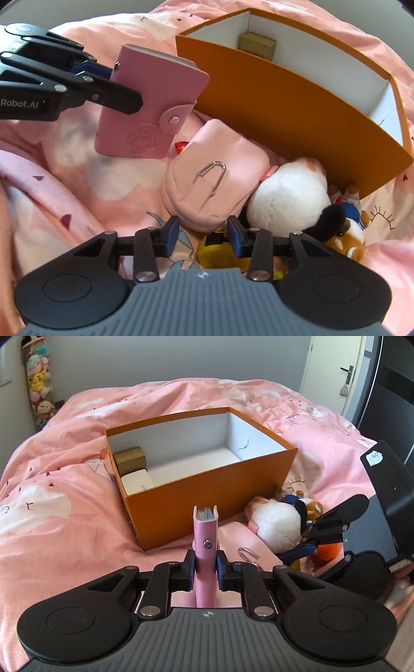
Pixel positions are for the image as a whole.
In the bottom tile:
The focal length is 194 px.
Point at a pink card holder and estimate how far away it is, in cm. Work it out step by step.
Location: (205, 538)
Endpoints: (195, 556), (216, 556)
Apparent size = 216 − 195 = 21 px
True size ≈ 1.5 cm
Distance from the camera = focal length × true size ÷ apparent size = 194 × 1.5 ÷ 21 = 13.9 cm
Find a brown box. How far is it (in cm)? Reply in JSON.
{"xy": [129, 460], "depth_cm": 34.7}
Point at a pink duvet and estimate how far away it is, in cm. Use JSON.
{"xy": [51, 496], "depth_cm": 23.2}
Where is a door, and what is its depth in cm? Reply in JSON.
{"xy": [334, 367], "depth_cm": 147.5}
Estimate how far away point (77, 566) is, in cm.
16.8
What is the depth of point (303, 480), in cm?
41.7
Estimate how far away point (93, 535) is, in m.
0.23
